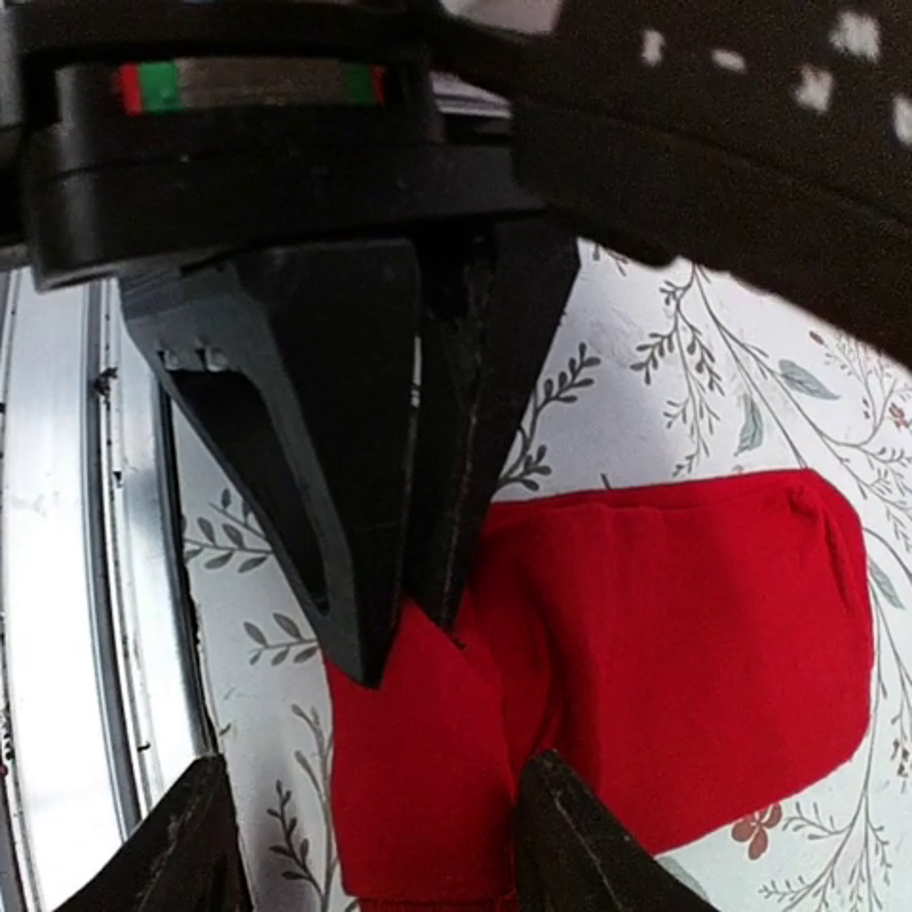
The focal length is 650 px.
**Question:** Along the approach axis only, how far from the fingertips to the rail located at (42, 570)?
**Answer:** Around 4.4 cm forward.

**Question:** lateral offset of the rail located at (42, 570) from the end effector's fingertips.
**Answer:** About 7.3 cm to the left.

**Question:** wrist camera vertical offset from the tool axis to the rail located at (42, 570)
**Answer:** The rail located at (42, 570) is 0.8 cm up.

